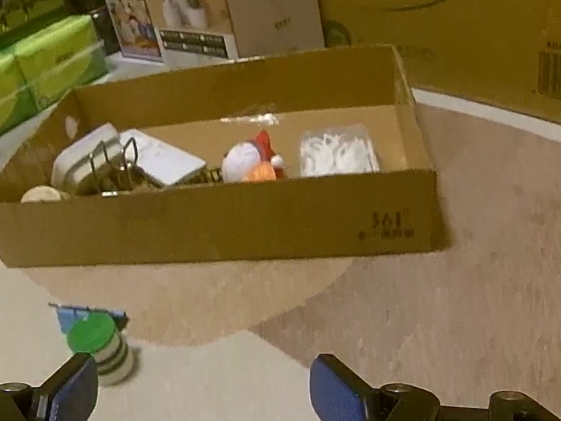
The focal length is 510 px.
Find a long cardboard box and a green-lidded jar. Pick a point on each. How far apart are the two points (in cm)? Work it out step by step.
Long cardboard box: at (199, 108), depth ≈ 51.8 cm
Green-lidded jar: at (96, 337), depth ≈ 28.7 cm
Offset in the image plane ≈ 20.0 cm
Depth offset = 51.8 − 28.7 = 23.1 cm
Total distance = √(offset in the image plane² + depth offset²) = √(20.0² + 23.1²) = 30.6 cm
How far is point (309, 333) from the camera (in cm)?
29.8
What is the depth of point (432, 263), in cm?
31.4
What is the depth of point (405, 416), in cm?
8.1
